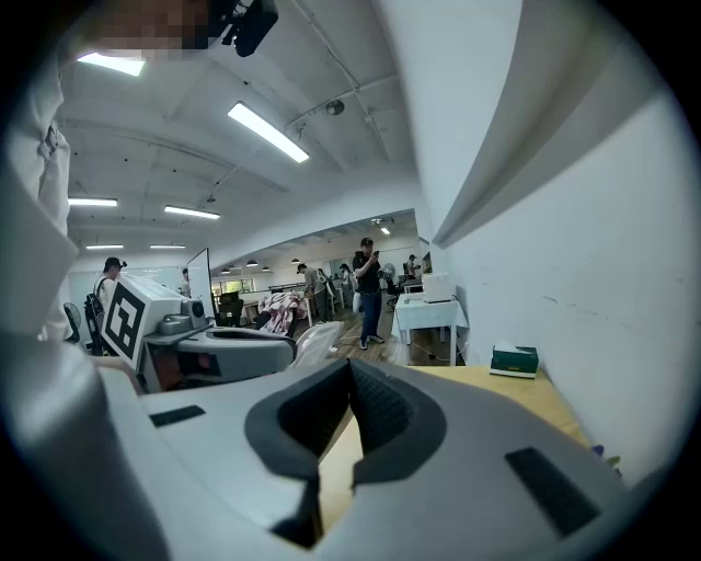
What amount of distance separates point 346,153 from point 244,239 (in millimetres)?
3664

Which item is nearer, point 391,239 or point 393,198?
point 393,198

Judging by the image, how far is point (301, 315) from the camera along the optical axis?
129.1 centimetres

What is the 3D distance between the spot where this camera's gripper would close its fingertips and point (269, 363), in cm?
6.9

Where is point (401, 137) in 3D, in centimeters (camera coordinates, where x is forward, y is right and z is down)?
(208.3, 81.0, -221.7)

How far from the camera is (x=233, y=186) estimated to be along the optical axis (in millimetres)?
3095

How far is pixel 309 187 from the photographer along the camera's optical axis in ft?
11.37

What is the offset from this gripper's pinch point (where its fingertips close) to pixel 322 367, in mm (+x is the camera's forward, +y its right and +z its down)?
(-11, -10, 3)

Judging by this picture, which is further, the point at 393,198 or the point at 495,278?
the point at 393,198

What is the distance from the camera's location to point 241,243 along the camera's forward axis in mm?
4406

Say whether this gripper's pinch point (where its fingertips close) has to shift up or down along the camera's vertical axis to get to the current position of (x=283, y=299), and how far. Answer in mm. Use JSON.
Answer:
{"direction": "down", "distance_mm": 109}

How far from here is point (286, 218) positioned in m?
3.78

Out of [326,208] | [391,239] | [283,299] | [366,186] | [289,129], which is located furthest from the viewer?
[391,239]

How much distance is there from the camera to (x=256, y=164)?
257.1 cm

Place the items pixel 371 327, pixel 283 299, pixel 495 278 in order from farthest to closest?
pixel 371 327, pixel 283 299, pixel 495 278

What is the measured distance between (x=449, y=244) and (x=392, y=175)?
71.05 inches

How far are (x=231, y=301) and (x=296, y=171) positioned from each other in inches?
112.16

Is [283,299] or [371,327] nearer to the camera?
[283,299]

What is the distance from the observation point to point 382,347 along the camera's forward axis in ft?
7.72

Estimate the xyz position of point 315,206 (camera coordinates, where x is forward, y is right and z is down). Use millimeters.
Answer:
(3457, -751, -1586)

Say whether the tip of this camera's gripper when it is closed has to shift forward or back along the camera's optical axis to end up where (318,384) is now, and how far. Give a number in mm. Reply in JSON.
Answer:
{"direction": "back", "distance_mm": 30}

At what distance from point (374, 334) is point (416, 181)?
2.78 metres

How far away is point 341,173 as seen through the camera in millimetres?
3155

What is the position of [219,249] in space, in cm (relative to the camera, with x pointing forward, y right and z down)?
(492.7, -460.3, -102.2)

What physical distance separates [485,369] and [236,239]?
5.91 meters

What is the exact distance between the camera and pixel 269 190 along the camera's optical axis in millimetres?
3695

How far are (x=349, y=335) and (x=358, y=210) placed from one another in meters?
2.43
